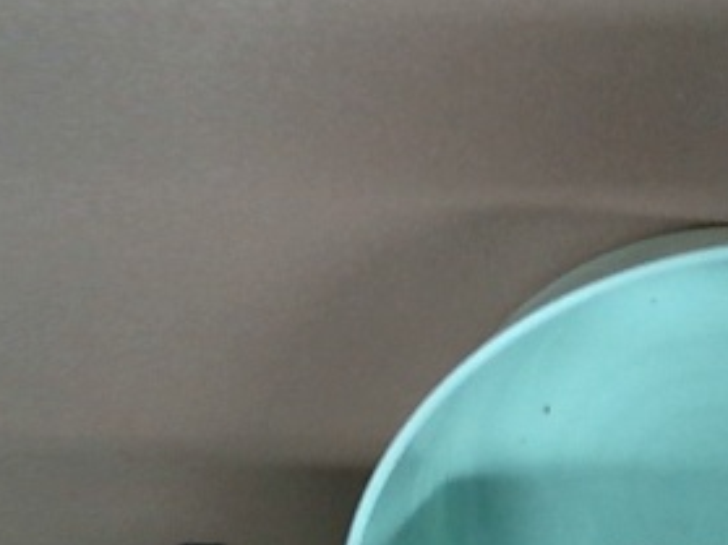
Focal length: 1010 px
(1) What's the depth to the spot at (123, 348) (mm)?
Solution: 184
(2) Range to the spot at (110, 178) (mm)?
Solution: 175
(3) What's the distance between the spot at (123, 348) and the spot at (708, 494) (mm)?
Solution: 107
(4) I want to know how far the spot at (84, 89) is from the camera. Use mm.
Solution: 170
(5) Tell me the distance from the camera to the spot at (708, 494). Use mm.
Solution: 177
